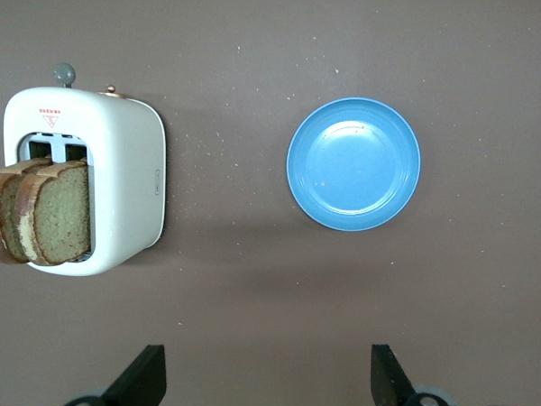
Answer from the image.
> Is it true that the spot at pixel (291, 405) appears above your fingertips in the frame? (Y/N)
N.
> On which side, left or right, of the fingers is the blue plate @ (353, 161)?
It's right for the blue plate @ (353, 161).
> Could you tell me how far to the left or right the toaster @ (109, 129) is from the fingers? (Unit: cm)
Something like 19.7 cm left.
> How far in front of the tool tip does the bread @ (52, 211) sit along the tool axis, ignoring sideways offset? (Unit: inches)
Approx. 7.8 in.
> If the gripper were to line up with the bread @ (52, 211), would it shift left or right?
I'm going with left.
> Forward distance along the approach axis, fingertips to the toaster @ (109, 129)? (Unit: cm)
About 24.3 cm.
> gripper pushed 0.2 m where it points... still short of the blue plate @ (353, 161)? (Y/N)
Y
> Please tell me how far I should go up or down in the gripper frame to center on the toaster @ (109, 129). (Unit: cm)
It's 14.4 cm up.
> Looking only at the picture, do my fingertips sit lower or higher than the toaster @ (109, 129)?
In the picture, the fingertips appear lower than the toaster @ (109, 129).
